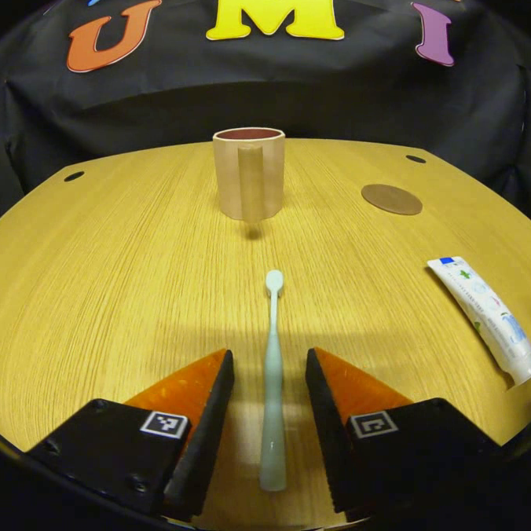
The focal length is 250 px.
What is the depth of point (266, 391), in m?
0.126
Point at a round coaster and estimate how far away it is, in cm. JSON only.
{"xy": [389, 198], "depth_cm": 32.3}
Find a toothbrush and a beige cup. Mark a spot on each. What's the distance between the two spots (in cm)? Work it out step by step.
Toothbrush: pixel (273, 439), depth ≈ 10.1 cm
Beige cup: pixel (266, 143), depth ≈ 20.6 cm
Gap in the image plane ≈ 22.7 cm
Depth gap = 20.6 − 10.1 = 10.5 cm
Distance = √(gap in the image plane² + depth gap²) = √(22.7² + 10.5²) = 25.0 cm
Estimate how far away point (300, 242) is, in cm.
24.0
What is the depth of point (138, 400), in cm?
7.9
